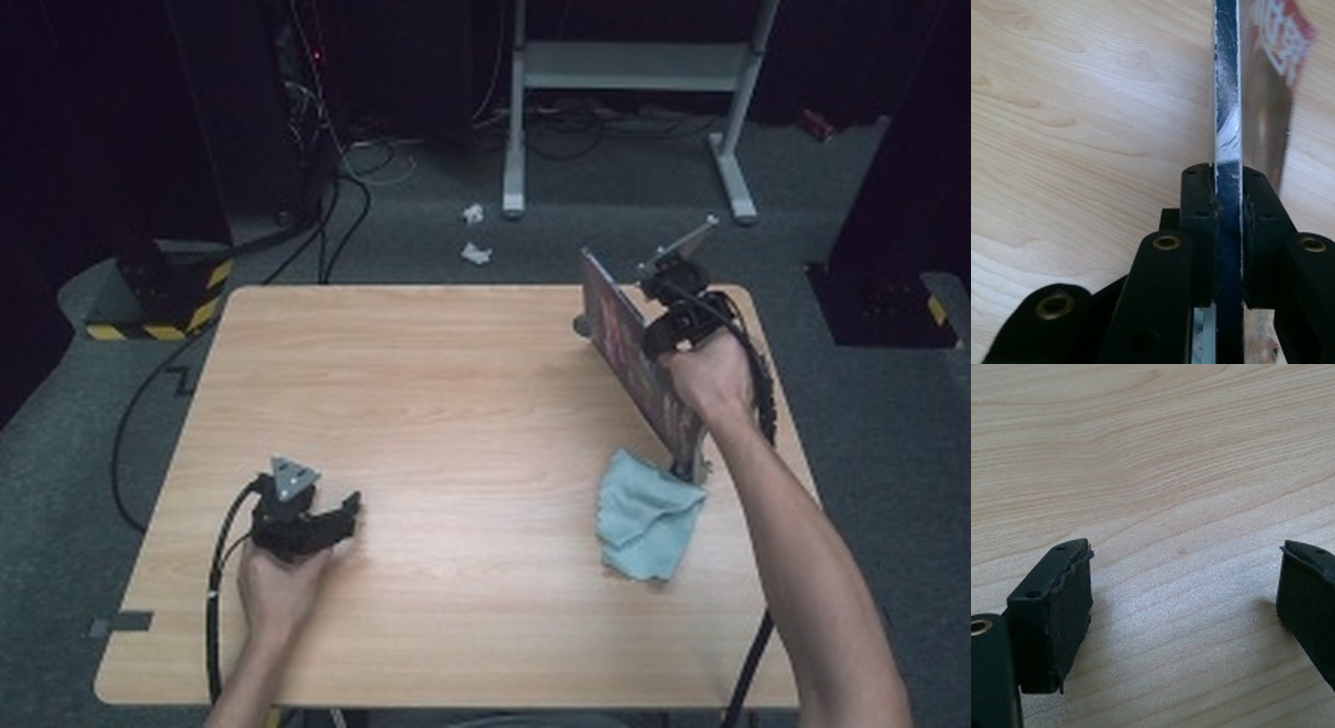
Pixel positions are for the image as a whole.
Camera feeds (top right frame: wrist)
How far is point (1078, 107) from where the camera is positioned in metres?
0.28

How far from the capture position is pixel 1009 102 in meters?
0.28

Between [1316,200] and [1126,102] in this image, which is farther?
[1126,102]

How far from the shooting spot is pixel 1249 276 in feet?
0.25

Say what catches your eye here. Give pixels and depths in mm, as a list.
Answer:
- book [1229,91]: 85 mm

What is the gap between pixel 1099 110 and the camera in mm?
276

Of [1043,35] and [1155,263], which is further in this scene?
[1043,35]

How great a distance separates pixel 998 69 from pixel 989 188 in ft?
0.33

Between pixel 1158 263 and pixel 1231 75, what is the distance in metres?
0.05

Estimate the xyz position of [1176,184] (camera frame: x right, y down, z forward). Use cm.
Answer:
(1.9, 0.2, 26.1)

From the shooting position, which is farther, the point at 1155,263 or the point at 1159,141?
the point at 1159,141

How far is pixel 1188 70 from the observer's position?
10.76 inches

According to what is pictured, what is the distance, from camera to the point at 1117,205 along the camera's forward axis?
264 mm

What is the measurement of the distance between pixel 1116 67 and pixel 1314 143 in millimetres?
176

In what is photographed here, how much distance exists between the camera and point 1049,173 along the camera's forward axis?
27.2 centimetres

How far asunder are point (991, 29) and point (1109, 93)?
115mm

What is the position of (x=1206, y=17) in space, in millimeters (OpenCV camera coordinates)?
(46, -141, 277)

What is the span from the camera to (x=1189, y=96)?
270mm
